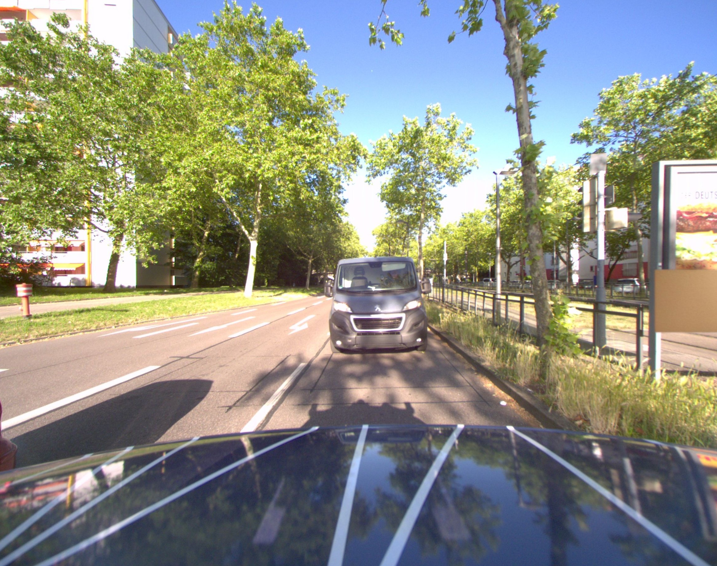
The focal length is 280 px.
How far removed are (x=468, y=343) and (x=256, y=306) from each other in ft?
54.0

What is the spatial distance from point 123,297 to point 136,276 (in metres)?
20.1

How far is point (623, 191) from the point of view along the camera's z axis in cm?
1988

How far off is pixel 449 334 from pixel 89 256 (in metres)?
44.8

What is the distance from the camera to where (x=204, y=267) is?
1367 inches

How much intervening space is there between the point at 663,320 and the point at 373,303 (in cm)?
405

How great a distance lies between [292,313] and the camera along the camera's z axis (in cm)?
1598

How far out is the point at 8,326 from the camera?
372 inches

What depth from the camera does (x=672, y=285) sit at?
10.0 ft

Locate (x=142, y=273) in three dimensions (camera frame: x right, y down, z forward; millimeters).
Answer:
(-27596, -1175, 36565)

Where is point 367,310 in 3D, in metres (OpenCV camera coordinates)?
(0.15, 0.53, 5.41)

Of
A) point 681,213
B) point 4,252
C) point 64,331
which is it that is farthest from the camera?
point 4,252

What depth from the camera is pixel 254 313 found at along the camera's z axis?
53.8 feet

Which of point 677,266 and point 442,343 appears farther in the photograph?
point 442,343

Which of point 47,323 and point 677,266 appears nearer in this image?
point 677,266

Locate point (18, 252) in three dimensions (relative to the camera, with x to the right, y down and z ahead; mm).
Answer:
(-17941, -1584, 15294)

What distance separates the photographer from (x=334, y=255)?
176ft

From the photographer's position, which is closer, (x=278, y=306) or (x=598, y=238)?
(x=598, y=238)

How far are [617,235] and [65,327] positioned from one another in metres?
16.2

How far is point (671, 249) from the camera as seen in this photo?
3063 millimetres

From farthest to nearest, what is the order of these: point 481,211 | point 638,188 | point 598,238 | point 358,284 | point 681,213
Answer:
point 481,211, point 638,188, point 358,284, point 598,238, point 681,213

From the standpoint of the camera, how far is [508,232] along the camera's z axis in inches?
1251

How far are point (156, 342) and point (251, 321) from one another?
4.44 metres
